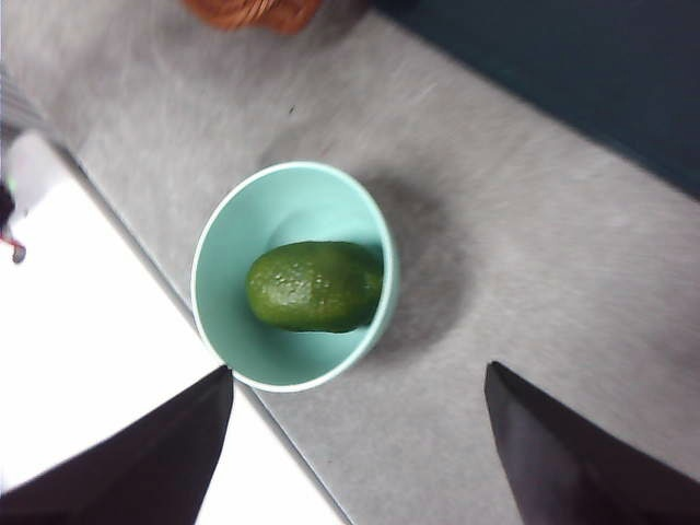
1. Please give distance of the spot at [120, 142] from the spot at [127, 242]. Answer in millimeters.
87 millimeters
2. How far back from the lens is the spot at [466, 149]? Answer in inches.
11.2 inches
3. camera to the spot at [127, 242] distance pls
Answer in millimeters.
387 millimeters
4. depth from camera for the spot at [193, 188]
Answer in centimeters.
36.7 centimeters
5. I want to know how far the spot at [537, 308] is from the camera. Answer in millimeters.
255 millimeters
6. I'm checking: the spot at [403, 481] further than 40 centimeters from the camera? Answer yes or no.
No
